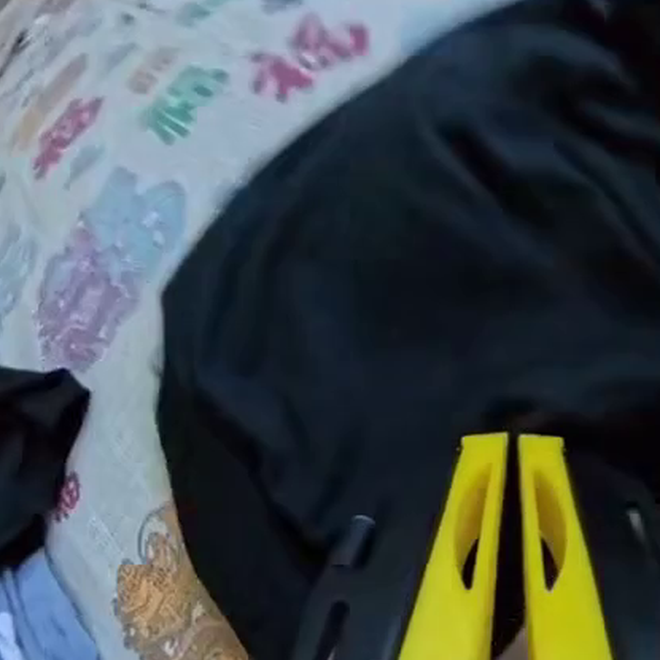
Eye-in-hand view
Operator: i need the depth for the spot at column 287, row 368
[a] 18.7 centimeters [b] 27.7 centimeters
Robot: b
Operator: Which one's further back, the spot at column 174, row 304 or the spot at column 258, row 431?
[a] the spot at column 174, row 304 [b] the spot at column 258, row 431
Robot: a
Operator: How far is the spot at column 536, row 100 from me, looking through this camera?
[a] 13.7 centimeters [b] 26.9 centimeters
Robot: b
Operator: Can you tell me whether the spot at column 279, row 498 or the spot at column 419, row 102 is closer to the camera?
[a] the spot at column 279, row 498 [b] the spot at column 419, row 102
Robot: a
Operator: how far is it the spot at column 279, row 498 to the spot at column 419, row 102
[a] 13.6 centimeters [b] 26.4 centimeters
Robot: b
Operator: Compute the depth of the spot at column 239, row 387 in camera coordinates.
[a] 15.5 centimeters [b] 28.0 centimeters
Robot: b
